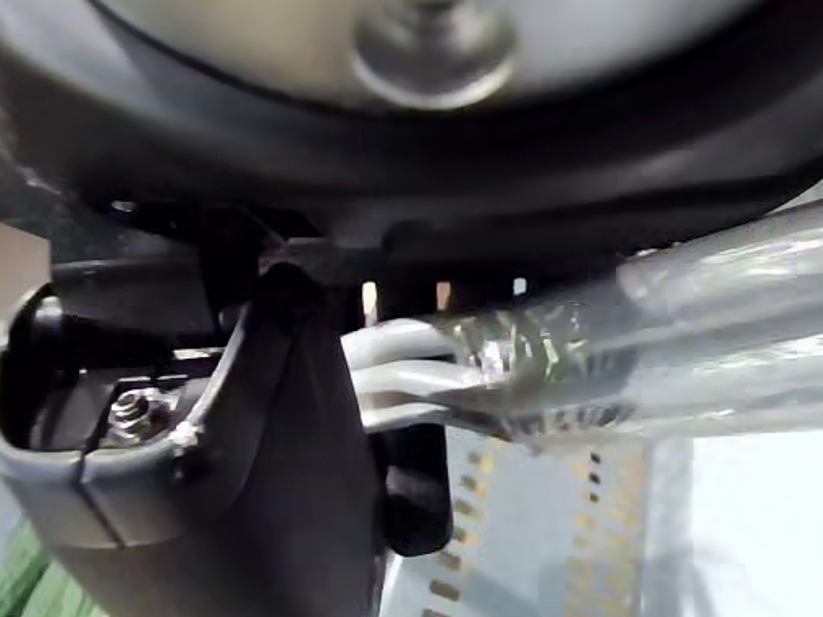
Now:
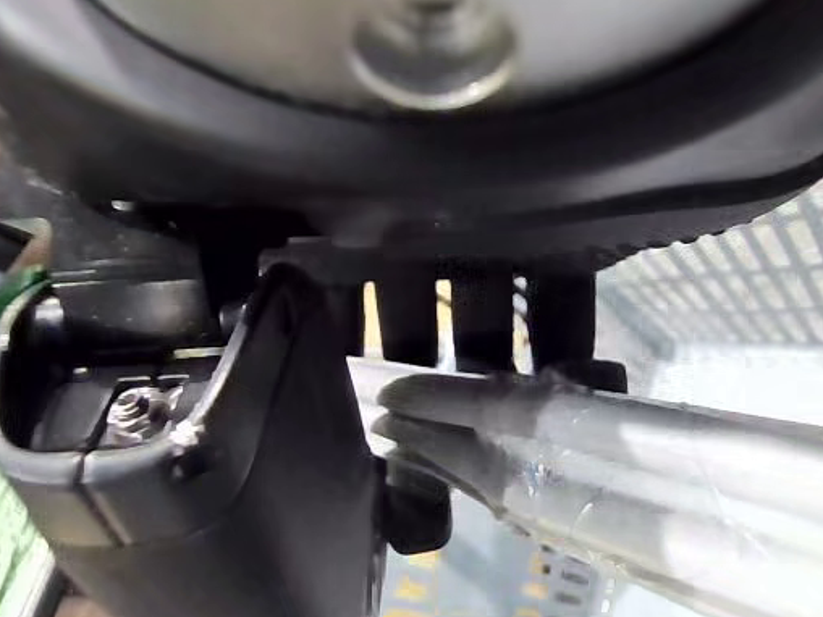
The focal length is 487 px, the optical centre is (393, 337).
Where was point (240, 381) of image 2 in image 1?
on the gripper
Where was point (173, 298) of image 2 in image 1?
moved
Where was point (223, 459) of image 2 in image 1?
on the gripper
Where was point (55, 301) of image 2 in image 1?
on the gripper
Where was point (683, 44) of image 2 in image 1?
on the gripper
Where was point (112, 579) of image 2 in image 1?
on the gripper
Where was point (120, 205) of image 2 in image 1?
on the gripper
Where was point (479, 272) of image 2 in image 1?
on the gripper
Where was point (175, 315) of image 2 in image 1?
moved
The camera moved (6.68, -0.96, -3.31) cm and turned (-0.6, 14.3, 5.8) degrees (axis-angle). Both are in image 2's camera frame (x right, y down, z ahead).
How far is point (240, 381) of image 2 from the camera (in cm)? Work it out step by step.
In image 1: it moves with the camera, so can't triangulate
Depth by eye ~ 5.8 cm
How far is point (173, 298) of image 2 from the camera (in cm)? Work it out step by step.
In image 1: it moved, so can't triangulate
Depth by eye ~ 6.3 cm
